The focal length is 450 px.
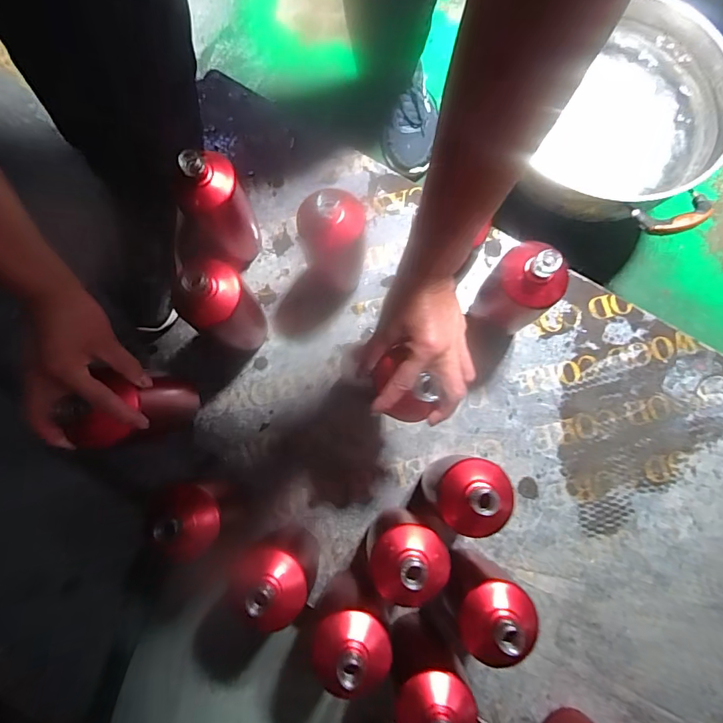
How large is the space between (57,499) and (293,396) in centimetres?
45.4

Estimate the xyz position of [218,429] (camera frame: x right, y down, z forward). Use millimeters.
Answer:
(-204, 97, 641)

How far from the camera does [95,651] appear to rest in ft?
2.23

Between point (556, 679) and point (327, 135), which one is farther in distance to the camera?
point (327, 135)

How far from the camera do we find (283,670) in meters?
0.69

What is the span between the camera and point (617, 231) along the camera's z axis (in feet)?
2.80

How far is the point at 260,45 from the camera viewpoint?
0.86m

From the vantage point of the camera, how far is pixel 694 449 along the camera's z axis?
638 mm

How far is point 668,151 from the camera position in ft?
2.24

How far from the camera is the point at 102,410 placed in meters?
0.40

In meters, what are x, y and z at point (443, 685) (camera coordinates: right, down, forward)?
(0.080, 0.318, 0.442)

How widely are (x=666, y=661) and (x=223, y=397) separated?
68.3 cm

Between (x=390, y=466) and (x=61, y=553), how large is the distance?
0.55 m

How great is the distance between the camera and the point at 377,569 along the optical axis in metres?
0.45

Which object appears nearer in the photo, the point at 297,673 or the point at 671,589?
the point at 671,589

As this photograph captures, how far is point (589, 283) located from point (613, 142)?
0.27 meters

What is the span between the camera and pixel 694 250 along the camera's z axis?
79.7 centimetres

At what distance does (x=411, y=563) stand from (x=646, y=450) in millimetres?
423

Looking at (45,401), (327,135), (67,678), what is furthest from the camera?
(327,135)

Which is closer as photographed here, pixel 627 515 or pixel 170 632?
pixel 627 515

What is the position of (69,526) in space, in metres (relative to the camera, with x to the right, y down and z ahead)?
(-0.483, 0.273, 0.743)

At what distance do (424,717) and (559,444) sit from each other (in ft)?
1.26

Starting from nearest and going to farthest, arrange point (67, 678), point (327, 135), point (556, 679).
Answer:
point (556, 679), point (67, 678), point (327, 135)
